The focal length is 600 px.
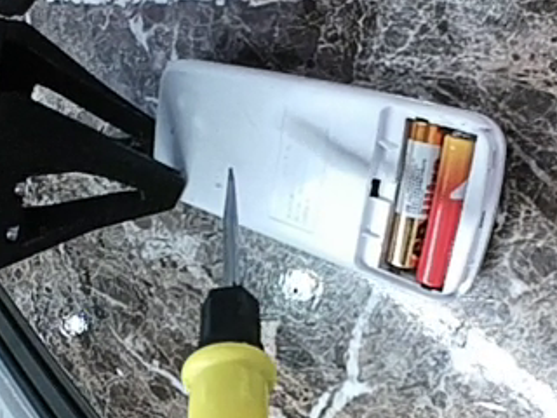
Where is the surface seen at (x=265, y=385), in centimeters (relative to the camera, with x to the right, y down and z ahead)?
(-0.2, 3.4, 11.1)

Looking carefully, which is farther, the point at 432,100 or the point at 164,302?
the point at 164,302

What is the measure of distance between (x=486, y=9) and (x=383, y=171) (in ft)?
0.186

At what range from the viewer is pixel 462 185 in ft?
0.519

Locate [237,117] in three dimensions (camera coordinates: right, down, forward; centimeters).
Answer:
(-1.4, -3.1, 19.9)

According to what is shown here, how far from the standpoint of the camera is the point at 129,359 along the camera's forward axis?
0.933ft

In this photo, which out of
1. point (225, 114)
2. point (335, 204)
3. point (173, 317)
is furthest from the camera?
point (173, 317)

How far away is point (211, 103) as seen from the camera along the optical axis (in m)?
0.205

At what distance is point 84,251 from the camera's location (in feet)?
0.981

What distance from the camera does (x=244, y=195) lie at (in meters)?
0.201

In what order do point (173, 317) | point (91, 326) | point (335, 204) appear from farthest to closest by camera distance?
point (91, 326) > point (173, 317) > point (335, 204)

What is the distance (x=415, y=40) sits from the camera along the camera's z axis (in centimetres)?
17.5

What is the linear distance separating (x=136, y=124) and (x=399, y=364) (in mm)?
133

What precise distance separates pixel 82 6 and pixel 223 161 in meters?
0.140

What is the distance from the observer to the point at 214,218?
0.237m

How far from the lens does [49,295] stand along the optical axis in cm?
32.9

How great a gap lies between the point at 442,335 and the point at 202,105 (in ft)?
0.370

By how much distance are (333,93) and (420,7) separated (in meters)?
0.038

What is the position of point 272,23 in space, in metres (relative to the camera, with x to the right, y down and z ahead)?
(-0.002, -0.067, 0.208)

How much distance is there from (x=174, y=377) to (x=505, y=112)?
184 mm

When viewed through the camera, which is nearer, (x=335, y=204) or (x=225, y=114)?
(x=335, y=204)

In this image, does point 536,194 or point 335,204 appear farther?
point 335,204

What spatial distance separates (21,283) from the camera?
13.82 inches
